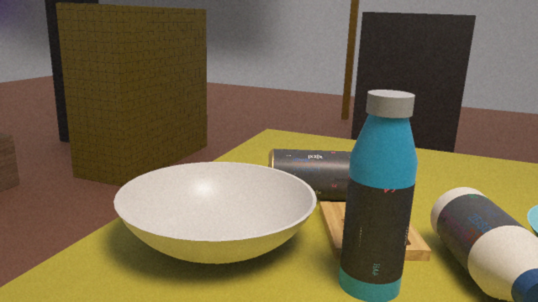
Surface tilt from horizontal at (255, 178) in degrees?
About 58°.

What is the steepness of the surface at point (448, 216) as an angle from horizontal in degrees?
About 64°.

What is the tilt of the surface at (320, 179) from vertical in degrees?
About 8°.

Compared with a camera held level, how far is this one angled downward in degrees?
About 17°.

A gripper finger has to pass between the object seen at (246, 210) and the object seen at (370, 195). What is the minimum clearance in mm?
About 29 millimetres.

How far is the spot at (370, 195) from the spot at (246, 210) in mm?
About 170 millimetres.

